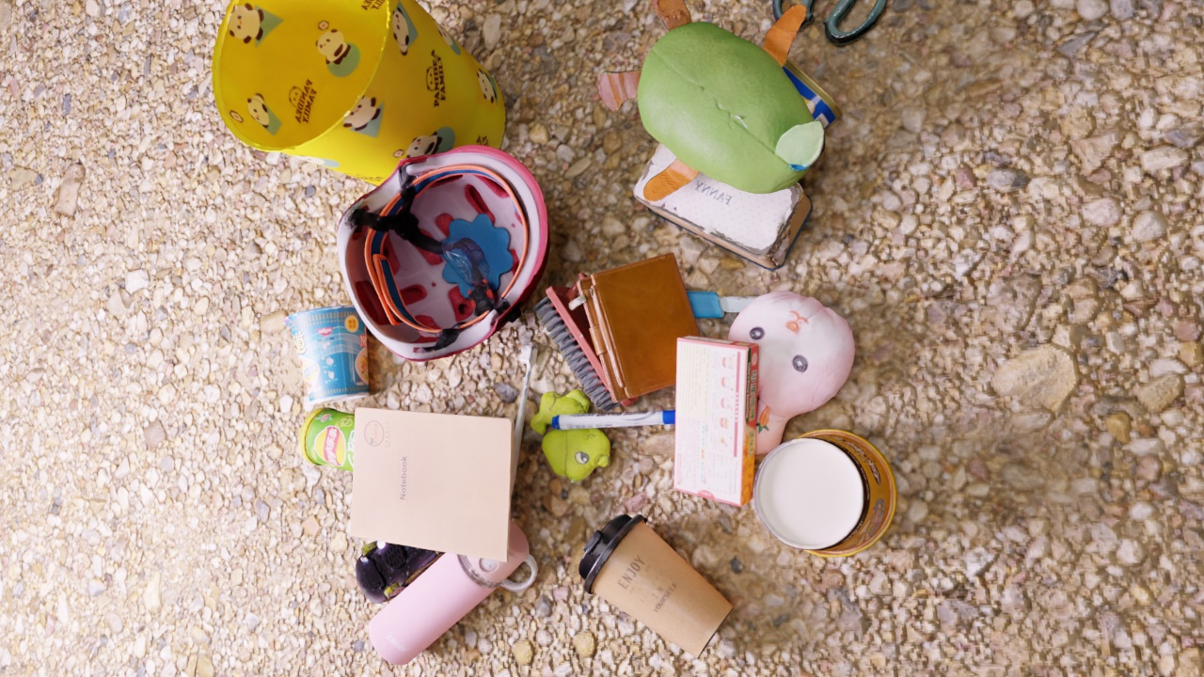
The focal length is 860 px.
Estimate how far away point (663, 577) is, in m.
0.79
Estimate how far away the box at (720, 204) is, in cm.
87.7
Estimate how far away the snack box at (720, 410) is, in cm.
83.2
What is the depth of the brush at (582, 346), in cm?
90.2
